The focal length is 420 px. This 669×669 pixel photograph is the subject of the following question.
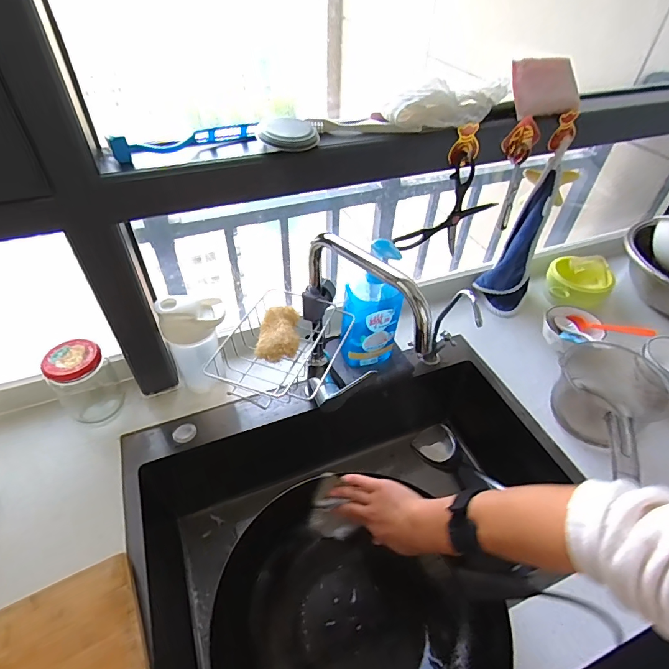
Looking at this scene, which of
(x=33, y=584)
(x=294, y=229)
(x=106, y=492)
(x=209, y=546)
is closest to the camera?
(x=33, y=584)

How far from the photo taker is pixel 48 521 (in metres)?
0.59

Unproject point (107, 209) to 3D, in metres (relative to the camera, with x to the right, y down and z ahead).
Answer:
(-0.284, -0.156, 0.522)

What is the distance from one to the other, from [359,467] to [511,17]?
5.017 ft

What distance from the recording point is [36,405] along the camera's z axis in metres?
0.70

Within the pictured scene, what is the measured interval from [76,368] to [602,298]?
3.271ft

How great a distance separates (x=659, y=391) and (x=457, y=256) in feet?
1.87

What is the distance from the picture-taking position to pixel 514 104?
63.8cm

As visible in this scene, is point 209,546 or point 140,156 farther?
point 209,546

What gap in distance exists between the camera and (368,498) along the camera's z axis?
53.5 cm

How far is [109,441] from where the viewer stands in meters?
0.67

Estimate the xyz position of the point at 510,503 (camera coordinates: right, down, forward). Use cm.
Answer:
(15.8, 15.2, 37.4)

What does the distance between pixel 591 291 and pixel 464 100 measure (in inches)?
19.56

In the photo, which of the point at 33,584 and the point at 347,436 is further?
the point at 347,436

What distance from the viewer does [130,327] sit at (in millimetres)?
633

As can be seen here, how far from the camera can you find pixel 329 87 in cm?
245.3

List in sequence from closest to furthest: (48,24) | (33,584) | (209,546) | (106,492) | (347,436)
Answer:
(48,24) < (33,584) < (106,492) < (209,546) < (347,436)

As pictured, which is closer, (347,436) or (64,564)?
(64,564)

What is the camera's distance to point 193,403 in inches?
28.74

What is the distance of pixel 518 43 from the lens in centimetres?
139.2

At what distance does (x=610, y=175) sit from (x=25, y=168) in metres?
1.29

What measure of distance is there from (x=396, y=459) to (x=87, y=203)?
2.334 ft

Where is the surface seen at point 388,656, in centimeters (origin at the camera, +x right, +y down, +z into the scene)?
(6.4, 37.8, 48.9)
